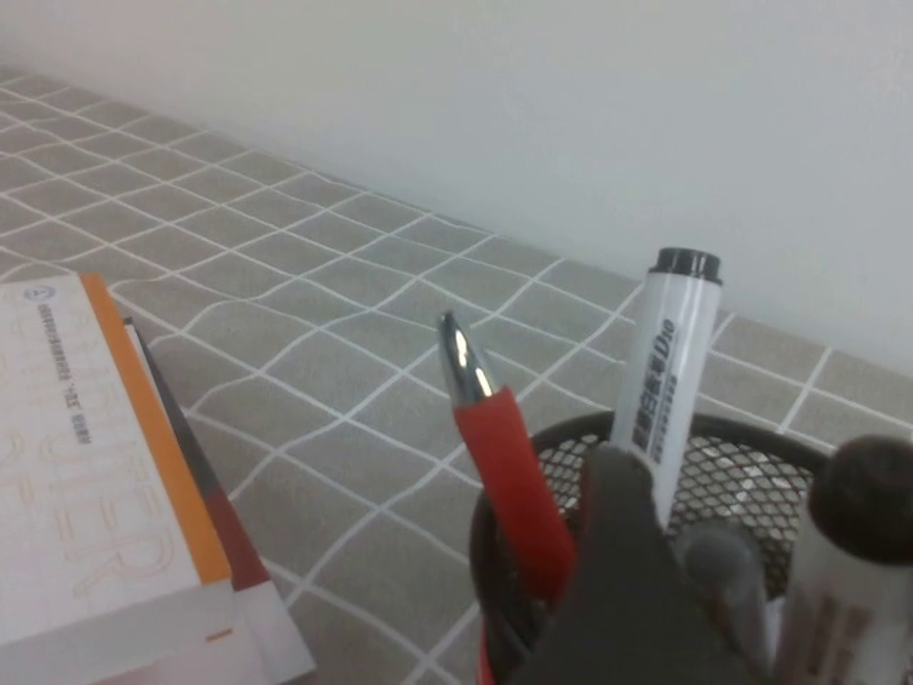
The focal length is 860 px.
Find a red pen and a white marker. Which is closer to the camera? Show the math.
Red pen: at (507, 457), depth: about 15.7 cm
White marker: at (664, 376), depth: about 17.8 cm
Comparison: 15.7 < 17.8
Closer to the camera: red pen
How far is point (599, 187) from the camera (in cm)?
47.9
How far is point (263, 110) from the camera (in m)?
0.590
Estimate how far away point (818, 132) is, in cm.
40.5
